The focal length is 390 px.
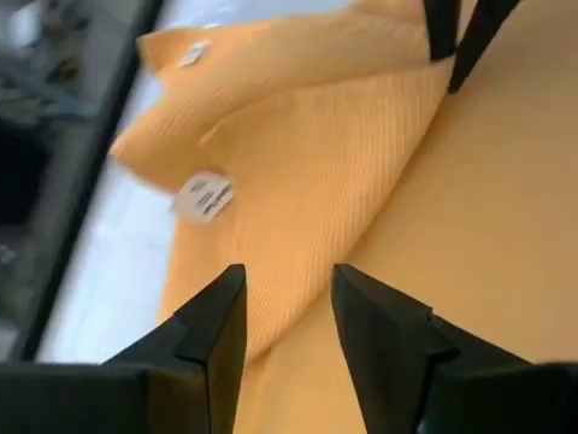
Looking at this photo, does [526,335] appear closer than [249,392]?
Yes

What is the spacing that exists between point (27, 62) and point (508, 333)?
2.859 m

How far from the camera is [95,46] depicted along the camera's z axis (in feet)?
7.245

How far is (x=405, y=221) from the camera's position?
0.229 metres

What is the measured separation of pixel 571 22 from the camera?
0.714ft

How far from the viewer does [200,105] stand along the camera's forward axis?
0.701ft

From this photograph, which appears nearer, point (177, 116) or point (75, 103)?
point (177, 116)

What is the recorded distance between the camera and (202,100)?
0.213 metres

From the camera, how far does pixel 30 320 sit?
1.216 feet

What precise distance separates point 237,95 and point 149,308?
0.625 feet

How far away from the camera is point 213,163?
24.1 cm

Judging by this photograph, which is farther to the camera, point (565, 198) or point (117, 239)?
point (117, 239)

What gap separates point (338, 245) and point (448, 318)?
66 mm

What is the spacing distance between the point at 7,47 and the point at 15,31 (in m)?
0.110

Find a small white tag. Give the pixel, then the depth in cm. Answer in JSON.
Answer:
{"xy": [205, 197], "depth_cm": 25.7}

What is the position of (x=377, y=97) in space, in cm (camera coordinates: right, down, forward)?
(4.3, -5.9, 19.8)

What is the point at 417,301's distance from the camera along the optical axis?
0.274 ft

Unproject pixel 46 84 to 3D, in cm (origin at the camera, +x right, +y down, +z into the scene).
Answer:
(-122.6, -66.7, 186.0)
